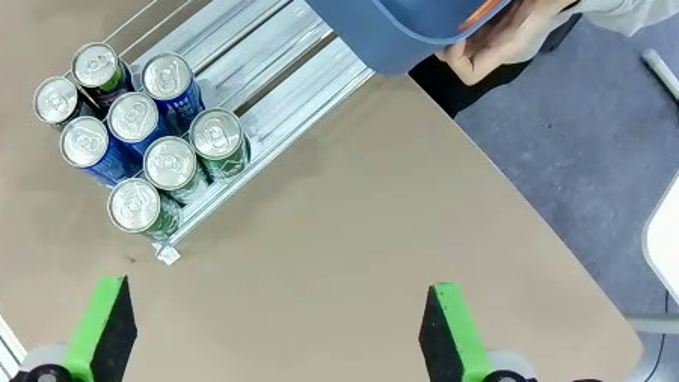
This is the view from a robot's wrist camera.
If the gripper were directly over the blue-and-white can at [86, 144] but should be over the green can at [218, 136], which way should it shift to correct the error, left or right? Answer: right
Would shifting the blue-and-white can at [86, 144] a little to the left in the picture bring it closer to the green can at [218, 136] there? Answer: no
